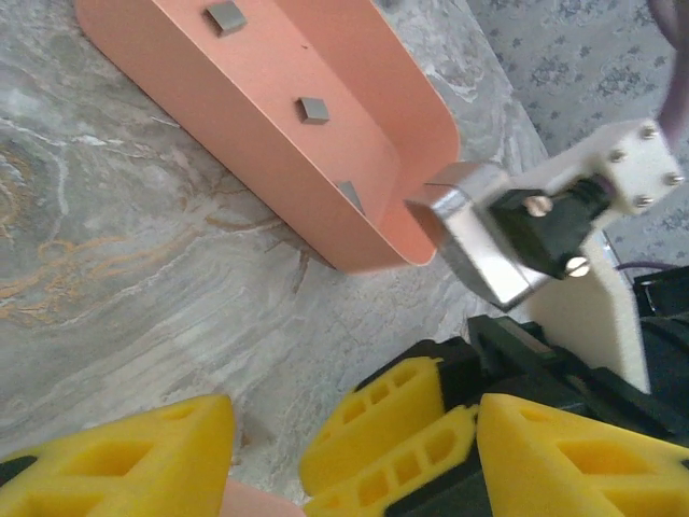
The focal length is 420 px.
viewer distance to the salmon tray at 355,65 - 26 centimeters
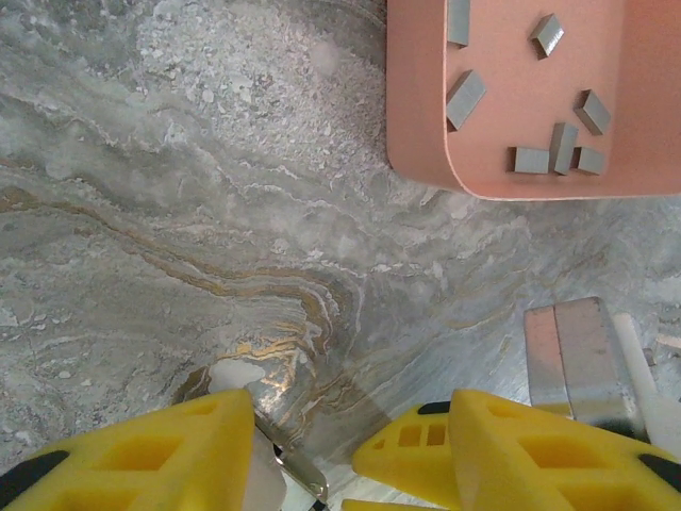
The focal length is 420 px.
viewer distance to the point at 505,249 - 22 centimeters
